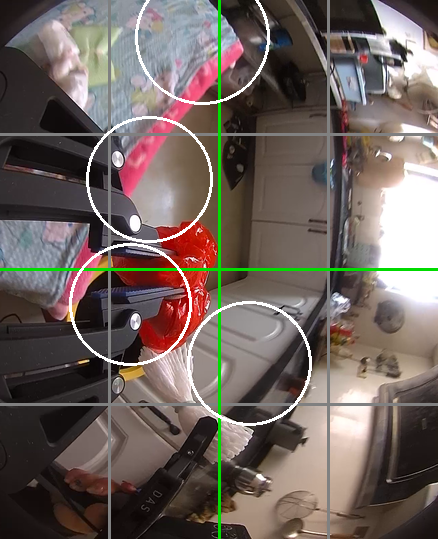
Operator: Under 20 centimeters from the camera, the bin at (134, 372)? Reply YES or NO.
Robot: NO
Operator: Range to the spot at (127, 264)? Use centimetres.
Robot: 10.8
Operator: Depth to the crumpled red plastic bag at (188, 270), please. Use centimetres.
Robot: 10.5
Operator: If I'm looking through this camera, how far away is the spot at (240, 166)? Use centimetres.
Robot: 136.6
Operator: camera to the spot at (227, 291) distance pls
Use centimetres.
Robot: 123.3
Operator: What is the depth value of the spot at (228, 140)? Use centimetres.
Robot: 122.5
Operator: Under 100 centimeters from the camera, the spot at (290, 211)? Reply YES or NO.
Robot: NO
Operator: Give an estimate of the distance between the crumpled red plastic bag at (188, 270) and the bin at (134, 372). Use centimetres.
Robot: 39.6
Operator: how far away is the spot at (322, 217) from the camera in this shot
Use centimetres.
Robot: 116.2
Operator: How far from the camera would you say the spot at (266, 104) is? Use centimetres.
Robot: 115.3
